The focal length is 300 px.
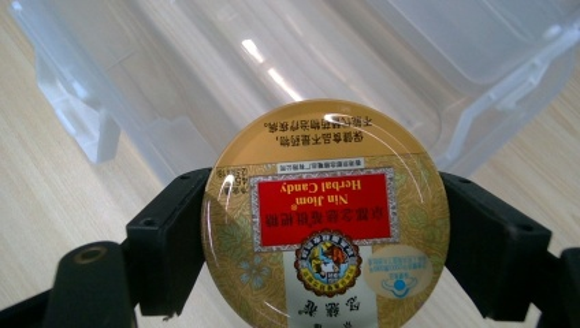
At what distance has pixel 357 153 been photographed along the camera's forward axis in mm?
76

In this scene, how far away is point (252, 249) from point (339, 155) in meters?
0.033

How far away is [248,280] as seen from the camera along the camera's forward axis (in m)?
0.074

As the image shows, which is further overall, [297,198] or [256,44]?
[256,44]

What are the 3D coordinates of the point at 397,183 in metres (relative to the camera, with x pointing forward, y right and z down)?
(0.076, 0.028, 0.005)

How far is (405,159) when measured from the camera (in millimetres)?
77

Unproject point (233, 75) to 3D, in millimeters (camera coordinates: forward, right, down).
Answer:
(239, -45, -72)

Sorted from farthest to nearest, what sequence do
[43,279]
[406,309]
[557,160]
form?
[557,160] > [43,279] > [406,309]

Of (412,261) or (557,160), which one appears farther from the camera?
(557,160)

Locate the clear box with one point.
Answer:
[205,82]

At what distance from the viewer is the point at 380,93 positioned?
0.239m

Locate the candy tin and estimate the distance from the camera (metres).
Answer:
(322, 219), 0.075 metres

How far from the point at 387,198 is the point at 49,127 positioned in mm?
260

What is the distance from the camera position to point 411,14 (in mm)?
254

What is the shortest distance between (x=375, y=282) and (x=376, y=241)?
0.010 m

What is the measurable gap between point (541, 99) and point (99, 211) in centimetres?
35.6

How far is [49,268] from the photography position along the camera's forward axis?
8.07 inches

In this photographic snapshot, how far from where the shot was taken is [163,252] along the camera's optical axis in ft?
0.209

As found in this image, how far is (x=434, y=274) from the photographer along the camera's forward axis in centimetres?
7.4
